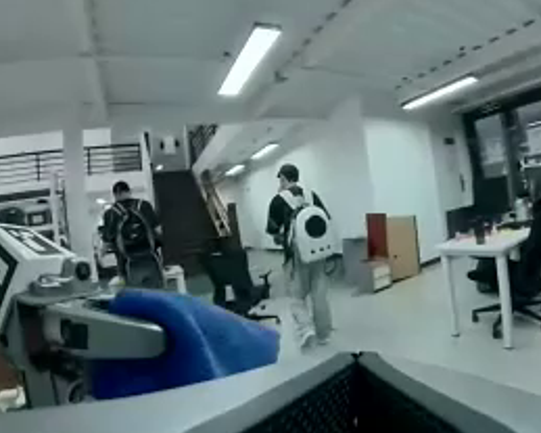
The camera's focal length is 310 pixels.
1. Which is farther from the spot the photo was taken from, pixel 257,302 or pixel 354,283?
pixel 354,283
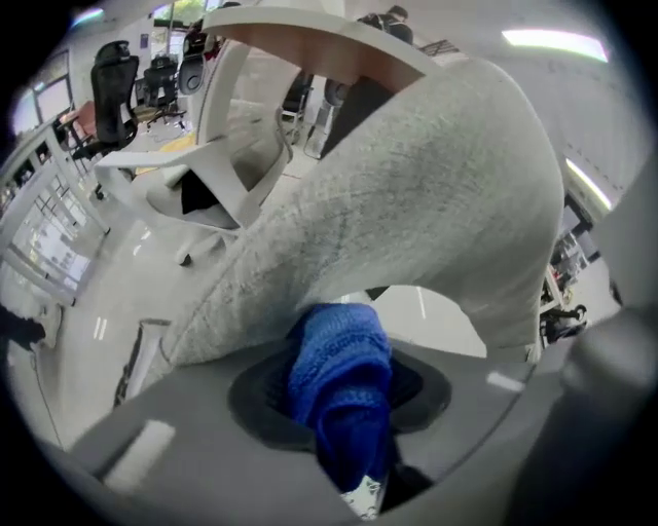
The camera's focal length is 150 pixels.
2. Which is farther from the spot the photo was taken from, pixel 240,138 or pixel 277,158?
pixel 277,158
